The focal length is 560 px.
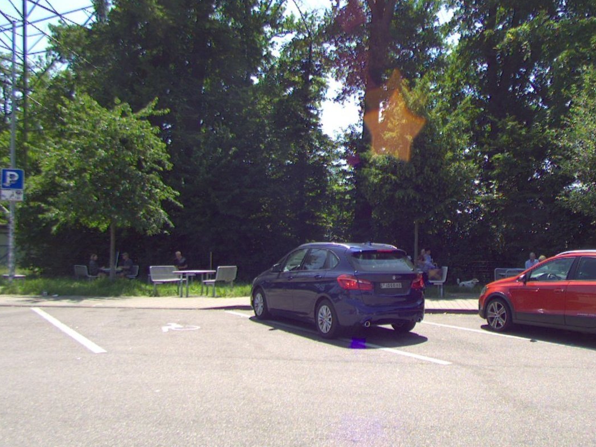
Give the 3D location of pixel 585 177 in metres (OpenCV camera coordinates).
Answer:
(9.32, -1.47, 17.53)

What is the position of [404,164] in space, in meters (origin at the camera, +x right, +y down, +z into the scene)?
(3.36, -1.78, 17.45)

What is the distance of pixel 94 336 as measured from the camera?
31.1ft

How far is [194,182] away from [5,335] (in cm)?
1819

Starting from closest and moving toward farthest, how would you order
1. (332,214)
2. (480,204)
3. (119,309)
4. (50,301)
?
1. (119,309)
2. (50,301)
3. (480,204)
4. (332,214)

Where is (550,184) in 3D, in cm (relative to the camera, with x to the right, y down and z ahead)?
(1085, -161, 2331)

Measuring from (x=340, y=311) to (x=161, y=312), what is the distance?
17.6 ft

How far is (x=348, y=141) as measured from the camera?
28807 millimetres

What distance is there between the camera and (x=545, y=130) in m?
25.4

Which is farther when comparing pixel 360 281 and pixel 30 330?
pixel 30 330

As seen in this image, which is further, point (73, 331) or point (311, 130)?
point (311, 130)

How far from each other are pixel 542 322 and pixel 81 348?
23.8 ft

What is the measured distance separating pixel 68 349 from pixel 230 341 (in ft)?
7.47

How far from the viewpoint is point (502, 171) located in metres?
24.5

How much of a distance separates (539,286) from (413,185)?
909 cm

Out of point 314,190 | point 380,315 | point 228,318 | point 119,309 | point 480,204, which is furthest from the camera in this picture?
point 314,190

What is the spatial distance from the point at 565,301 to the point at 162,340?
6.51 m

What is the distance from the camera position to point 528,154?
24.2 m

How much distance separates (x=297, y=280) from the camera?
10236mm

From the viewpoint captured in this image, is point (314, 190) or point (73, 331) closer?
point (73, 331)

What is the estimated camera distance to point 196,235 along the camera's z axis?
2816cm

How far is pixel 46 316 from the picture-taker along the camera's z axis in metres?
12.0

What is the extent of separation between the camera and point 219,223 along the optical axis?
27.3m
